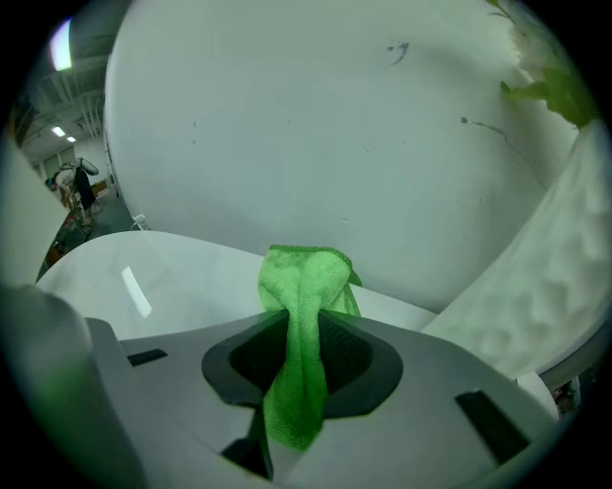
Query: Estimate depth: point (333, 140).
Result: The depth is 0.103 meters.
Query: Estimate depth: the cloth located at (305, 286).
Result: The depth is 0.113 meters.
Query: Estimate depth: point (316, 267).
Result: The depth is 0.119 meters.
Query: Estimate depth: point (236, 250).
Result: The depth is 0.173 meters.
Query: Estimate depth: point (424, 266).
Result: The depth is 0.120 meters.
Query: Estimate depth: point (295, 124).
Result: The depth is 0.105 meters.
